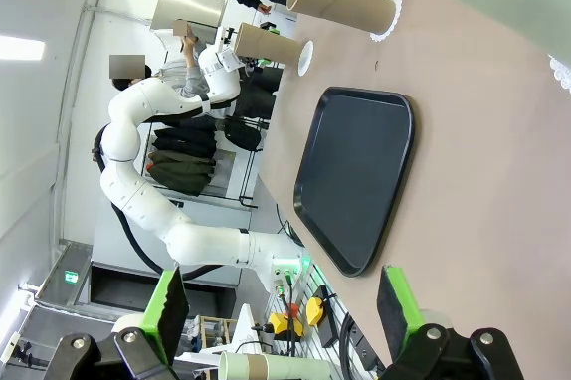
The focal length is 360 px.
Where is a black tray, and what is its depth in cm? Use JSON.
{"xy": [362, 129], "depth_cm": 55.8}
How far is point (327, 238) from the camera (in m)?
0.600
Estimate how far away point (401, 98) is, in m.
0.443
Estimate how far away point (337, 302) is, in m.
0.797
